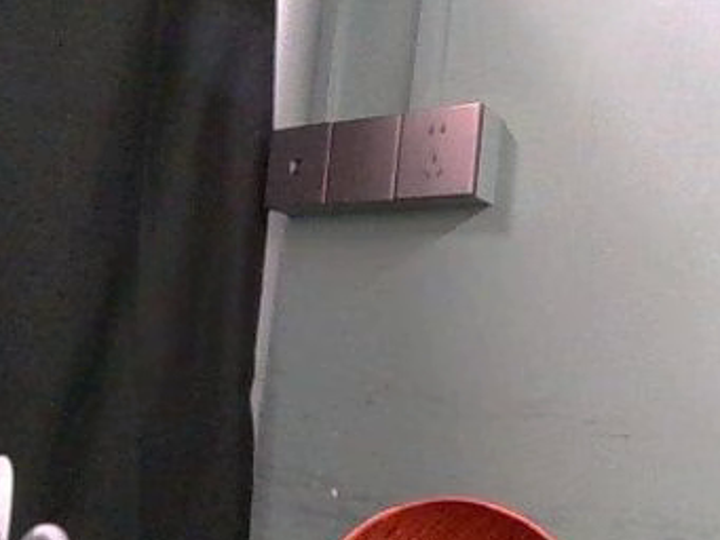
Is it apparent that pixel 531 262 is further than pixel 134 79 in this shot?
No

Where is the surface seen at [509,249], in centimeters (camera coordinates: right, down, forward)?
(13.7, -1.8, 75.9)

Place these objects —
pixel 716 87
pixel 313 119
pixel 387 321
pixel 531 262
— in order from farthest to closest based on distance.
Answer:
pixel 313 119, pixel 387 321, pixel 531 262, pixel 716 87

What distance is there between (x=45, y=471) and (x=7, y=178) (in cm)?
28.6

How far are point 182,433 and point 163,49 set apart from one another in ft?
1.315

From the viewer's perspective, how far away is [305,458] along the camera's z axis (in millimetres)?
869

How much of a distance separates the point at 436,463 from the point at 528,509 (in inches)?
4.05

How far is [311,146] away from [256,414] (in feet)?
0.971

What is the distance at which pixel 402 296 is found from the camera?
2.703 feet

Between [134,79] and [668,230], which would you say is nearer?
[668,230]

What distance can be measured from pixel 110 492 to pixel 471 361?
39.4 cm

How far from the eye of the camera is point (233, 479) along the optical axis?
2.879 feet

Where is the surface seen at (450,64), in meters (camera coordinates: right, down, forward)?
(0.090, -0.201, 0.830)

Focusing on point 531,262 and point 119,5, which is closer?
point 531,262

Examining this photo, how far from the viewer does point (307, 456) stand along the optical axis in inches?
34.16

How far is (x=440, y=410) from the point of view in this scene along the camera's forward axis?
778 mm

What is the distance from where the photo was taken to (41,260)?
0.811 m

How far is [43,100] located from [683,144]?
584mm

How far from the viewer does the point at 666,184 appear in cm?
68.1

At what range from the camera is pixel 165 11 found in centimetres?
89.2

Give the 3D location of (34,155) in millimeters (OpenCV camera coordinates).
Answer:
(-308, -108, 808)

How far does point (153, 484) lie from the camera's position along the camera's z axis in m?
0.859

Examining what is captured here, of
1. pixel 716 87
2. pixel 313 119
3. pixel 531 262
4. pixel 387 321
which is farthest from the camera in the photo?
pixel 313 119
